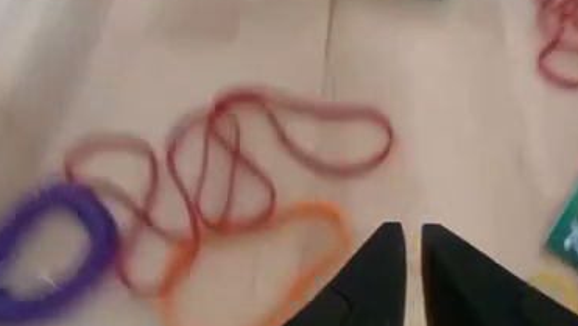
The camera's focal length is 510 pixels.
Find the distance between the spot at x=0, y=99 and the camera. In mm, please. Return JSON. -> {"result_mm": 249}
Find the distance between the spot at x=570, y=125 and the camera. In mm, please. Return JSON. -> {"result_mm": 209}
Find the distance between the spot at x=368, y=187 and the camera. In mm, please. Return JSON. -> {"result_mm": 201}
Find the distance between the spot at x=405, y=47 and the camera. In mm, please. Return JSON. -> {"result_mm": 248}
